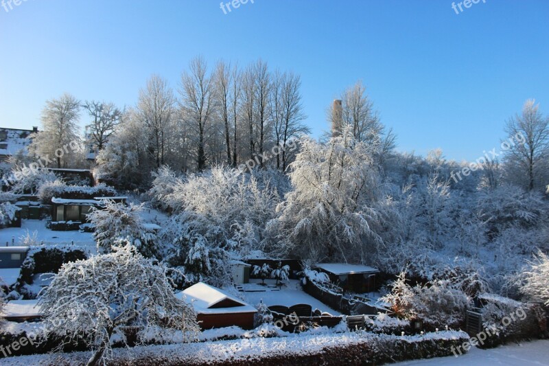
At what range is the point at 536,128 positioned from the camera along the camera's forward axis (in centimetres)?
3178

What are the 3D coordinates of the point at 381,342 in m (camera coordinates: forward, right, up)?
(11.38, 3.61, -5.35)

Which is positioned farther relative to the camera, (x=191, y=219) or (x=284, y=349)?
(x=191, y=219)

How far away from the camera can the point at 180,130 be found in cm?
3512

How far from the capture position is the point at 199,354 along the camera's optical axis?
9422 mm

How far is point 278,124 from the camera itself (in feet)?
118

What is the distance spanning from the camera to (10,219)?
24531 millimetres

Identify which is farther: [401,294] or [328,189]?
[328,189]

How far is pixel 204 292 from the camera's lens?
13156mm

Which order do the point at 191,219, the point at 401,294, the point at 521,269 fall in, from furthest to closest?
the point at 191,219 → the point at 521,269 → the point at 401,294

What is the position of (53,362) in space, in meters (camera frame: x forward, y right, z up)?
(8.52, -5.57, -4.51)

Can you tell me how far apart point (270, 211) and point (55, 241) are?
13.8 m

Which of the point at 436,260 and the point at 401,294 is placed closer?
the point at 401,294

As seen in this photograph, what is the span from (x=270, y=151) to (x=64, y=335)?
2845 cm

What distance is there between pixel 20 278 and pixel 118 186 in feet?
57.4

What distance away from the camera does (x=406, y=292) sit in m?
13.8

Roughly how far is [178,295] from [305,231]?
35.2 ft

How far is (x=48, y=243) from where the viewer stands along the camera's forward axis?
20.2 metres

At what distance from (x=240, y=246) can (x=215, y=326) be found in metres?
9.19

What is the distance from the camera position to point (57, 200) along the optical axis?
24781 mm

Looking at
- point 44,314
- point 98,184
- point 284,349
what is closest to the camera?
point 44,314

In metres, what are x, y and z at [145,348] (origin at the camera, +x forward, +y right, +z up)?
(9.56, -3.63, -4.67)

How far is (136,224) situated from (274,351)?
10.8 metres
